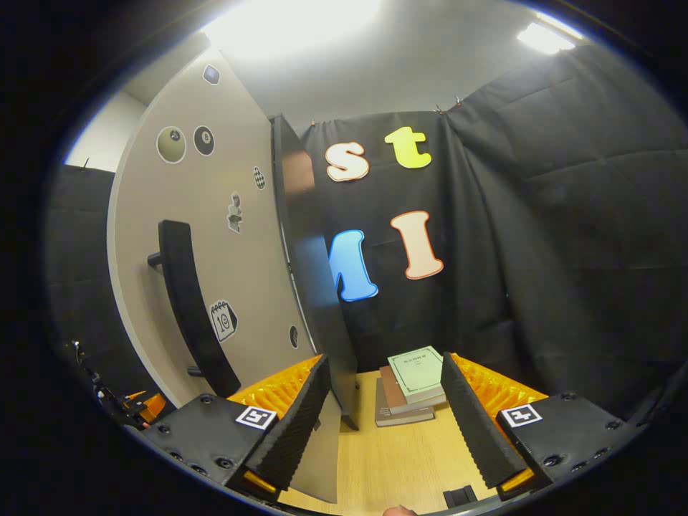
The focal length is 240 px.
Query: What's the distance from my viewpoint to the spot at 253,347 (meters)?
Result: roughly 0.238m
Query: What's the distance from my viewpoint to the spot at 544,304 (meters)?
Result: roughly 0.522m
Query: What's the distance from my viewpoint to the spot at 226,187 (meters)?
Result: roughly 0.255m
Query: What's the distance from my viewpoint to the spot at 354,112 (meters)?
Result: roughly 0.988m
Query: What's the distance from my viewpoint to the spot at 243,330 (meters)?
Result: roughly 0.232m
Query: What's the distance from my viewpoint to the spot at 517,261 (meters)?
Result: roughly 0.618m
